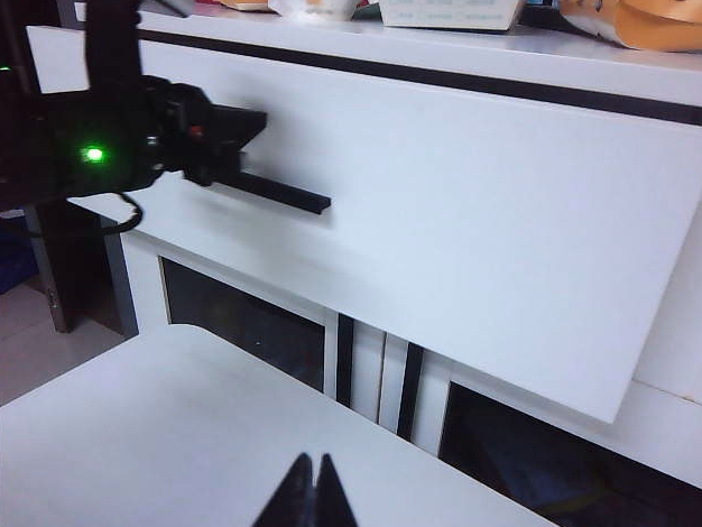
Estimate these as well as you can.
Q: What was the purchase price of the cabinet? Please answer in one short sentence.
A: The price of the cabinet cannot be determined from the photo.
Q: Point (37, 45) is how far from the camera?
A: 50.4 centimeters
Q: Distance, point (95, 348) to the white table at pixel (153, 431)?
A: 141.8 centimeters
Q: Checking: how far is the white table at pixel (153, 431) from my camera right now?
A: 45.8 centimeters
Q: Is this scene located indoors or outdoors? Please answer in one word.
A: Indoors
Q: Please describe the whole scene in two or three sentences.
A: A black robotic arm with a glowing green light is positioned at the dark handle on a large white front panel of a cabinet. Several items, including an orange one, rest on top of the cabinet, and dark panels in white frames are visible below. A plain white surface with a rounded corner occupies the foreground, where the dark tips of a gripper appear at the bottom edge.
Q: Point (421, 121) from point (328, 54), distance?
A: 9.5 centimeters
